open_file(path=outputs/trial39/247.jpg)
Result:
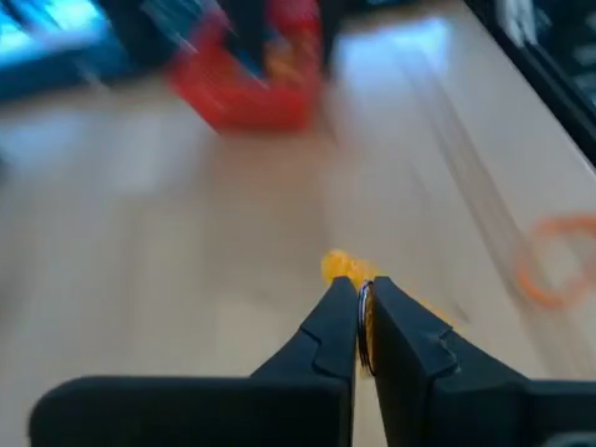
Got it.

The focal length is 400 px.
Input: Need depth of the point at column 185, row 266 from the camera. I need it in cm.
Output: The point at column 185, row 266 lies at roughly 29.1 cm from the camera.
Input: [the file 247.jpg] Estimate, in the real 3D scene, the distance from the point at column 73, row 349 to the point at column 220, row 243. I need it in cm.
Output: The real-world distance between the point at column 73, row 349 and the point at column 220, row 243 is approximately 11.6 cm.
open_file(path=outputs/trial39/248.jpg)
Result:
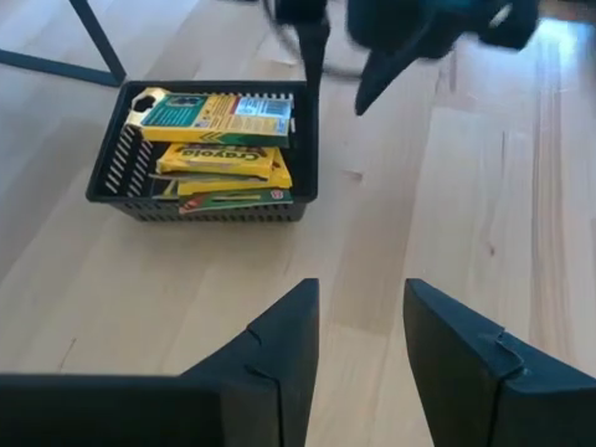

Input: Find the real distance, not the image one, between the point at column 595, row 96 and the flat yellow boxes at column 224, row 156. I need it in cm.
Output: The point at column 595, row 96 and the flat yellow boxes at column 224, row 156 are 36.6 cm apart.
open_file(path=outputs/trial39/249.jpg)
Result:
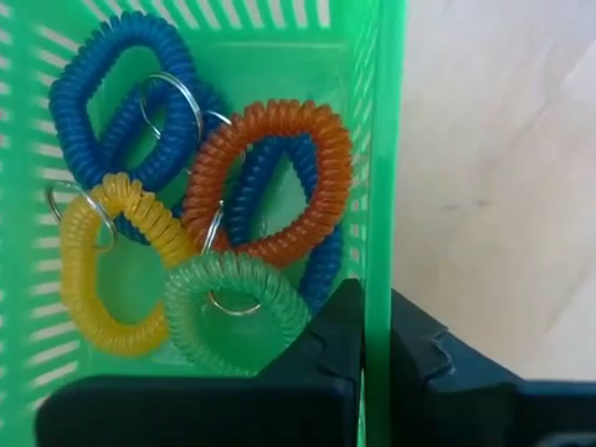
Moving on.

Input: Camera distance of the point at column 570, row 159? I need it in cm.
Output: The estimated depth of the point at column 570, row 159 from the camera is 13.1 cm.
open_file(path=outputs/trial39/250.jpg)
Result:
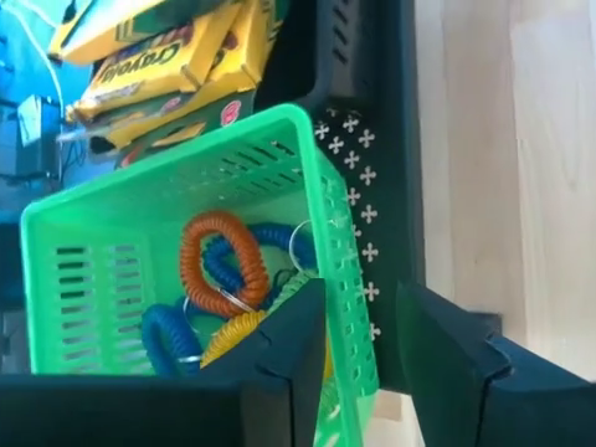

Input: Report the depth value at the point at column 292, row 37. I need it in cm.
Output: The image puts the point at column 292, row 37 at a depth of 16.3 cm.
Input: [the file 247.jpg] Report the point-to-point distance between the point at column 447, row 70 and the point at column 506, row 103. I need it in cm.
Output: Taking depth into account, the point at column 447, row 70 and the point at column 506, row 103 are 6.7 cm apart.
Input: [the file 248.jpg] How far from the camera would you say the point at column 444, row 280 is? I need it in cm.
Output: From where the picture was taken, the point at column 444, row 280 is about 28.9 cm away.
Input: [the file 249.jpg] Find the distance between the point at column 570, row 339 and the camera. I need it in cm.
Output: From where the picture was taken, the point at column 570, row 339 is about 13.1 cm away.
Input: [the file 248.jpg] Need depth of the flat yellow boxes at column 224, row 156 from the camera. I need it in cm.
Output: The estimated depth of the flat yellow boxes at column 224, row 156 from the camera is 26.4 cm.
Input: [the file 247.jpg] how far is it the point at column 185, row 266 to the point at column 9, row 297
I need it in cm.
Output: Going straight from the point at column 185, row 266 to the point at column 9, row 297 covers 13.8 cm.
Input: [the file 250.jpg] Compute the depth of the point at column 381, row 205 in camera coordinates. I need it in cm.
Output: Seen from the camera, the point at column 381, row 205 lies at a depth of 16.4 cm.
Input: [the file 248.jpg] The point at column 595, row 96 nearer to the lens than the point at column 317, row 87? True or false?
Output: False.
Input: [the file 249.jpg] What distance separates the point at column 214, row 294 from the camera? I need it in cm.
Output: Seen from the camera, the point at column 214, row 294 lies at a depth of 14.0 cm.
